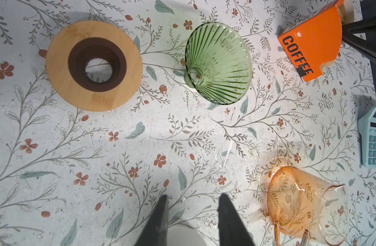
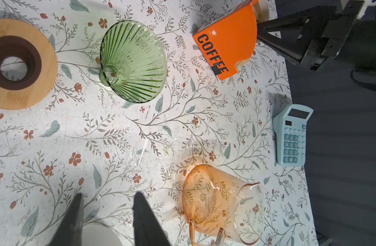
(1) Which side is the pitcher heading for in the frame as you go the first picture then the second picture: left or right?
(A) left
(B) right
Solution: (A)
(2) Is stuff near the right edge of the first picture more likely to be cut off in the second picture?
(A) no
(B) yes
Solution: (A)
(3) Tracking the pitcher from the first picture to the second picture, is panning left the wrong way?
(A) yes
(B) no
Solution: (B)
